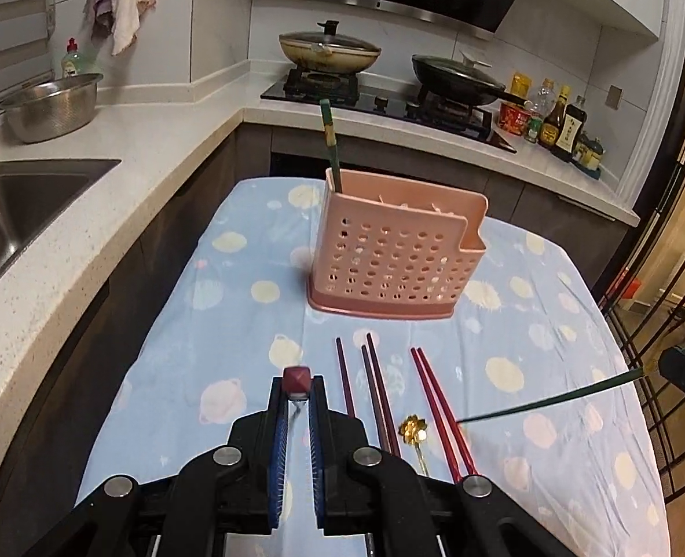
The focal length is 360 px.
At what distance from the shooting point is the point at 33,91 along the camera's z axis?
545 millimetres

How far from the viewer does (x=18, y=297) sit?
244mm

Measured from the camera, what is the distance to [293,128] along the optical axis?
0.834m

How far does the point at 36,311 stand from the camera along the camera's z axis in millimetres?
239

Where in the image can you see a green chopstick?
[549,401]

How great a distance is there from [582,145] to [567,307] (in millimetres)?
978

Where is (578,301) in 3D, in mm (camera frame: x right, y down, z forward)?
(428, 36, 540)

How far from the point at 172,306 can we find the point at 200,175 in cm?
33.8

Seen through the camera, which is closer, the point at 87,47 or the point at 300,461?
the point at 300,461

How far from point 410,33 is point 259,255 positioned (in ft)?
3.905

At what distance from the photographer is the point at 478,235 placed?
1.296 feet

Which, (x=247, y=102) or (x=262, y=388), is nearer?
(x=262, y=388)

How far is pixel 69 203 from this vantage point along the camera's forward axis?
37.3cm

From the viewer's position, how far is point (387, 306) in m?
0.404

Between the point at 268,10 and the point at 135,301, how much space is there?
122.4 centimetres

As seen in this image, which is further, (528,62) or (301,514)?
(528,62)

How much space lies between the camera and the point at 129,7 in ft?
1.786

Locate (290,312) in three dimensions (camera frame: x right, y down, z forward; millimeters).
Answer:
(-57, 37, 387)
